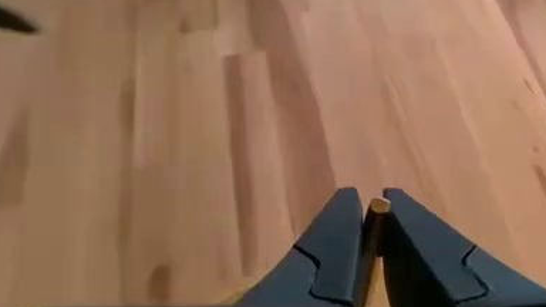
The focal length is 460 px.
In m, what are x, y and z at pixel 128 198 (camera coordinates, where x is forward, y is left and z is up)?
(0.421, 0.123, -0.038)

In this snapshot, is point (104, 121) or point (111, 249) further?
point (104, 121)

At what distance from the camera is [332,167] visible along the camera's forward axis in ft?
1.36

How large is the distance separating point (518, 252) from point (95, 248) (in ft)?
1.14

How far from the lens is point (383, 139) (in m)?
0.42

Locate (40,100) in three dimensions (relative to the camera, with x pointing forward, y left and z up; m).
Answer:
(0.481, 0.227, 0.054)

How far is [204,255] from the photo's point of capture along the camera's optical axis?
38.9 cm

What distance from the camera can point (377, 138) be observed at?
0.42 meters

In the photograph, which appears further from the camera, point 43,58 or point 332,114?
point 43,58

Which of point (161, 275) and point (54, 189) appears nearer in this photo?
point (161, 275)

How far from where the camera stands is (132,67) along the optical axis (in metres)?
0.49

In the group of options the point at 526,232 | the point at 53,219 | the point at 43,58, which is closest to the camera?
the point at 526,232

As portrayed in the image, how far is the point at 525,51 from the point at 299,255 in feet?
1.56

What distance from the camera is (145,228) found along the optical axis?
1.333ft

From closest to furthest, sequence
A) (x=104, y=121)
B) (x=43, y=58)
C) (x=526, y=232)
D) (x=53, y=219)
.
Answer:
(x=526, y=232) → (x=53, y=219) → (x=104, y=121) → (x=43, y=58)

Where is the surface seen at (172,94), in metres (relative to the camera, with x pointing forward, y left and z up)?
(0.469, 0.098, 0.059)

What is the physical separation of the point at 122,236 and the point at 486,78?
0.37 m

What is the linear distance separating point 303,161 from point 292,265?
1.155 feet

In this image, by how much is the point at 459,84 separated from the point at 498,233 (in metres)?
0.15

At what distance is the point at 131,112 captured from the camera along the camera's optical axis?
1.519 ft

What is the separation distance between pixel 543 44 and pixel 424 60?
13.3 centimetres

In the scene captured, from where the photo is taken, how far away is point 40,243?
41.0 cm

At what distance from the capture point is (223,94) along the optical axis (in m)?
0.46
